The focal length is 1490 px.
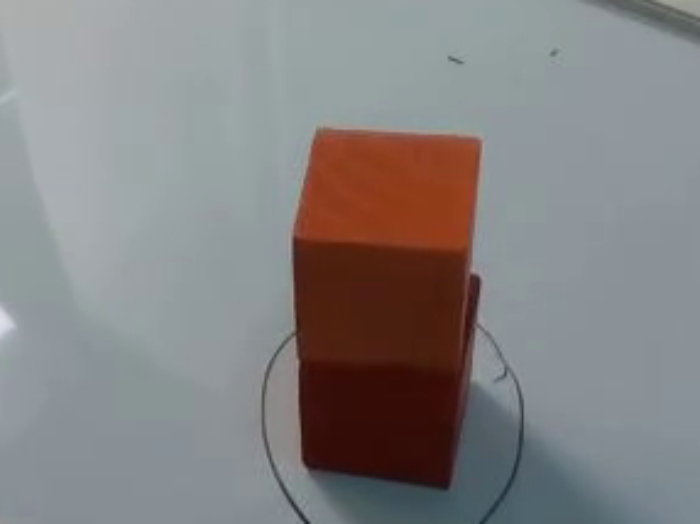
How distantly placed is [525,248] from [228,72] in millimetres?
163

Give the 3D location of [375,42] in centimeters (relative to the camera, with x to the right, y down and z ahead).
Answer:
(1.1, -9.5, 67.0)

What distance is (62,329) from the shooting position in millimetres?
533

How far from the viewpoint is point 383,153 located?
442 millimetres

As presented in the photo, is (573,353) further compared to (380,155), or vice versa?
(573,353)

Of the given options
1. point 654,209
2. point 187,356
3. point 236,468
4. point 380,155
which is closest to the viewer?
point 380,155

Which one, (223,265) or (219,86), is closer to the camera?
(223,265)

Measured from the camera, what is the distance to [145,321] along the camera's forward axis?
53.7 cm

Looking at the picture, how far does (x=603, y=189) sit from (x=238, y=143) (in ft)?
0.479

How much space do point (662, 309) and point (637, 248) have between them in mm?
33

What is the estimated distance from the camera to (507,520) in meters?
0.473

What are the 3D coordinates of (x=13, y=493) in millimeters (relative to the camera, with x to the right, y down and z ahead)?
(-110, 75, 477)

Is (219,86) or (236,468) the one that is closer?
(236,468)

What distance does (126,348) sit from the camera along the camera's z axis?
0.526 meters

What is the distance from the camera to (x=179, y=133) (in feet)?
2.035

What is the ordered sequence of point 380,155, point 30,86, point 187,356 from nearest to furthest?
point 380,155 < point 187,356 < point 30,86

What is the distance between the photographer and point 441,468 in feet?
1.549

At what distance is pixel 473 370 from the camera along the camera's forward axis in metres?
0.521

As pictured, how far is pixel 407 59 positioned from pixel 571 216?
0.119 m

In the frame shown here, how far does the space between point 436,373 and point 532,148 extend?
0.645ft

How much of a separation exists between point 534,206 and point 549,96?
2.87 inches

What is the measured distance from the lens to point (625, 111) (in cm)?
63.4

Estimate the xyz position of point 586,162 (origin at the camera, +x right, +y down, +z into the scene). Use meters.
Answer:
(0.093, -0.038, 0.609)
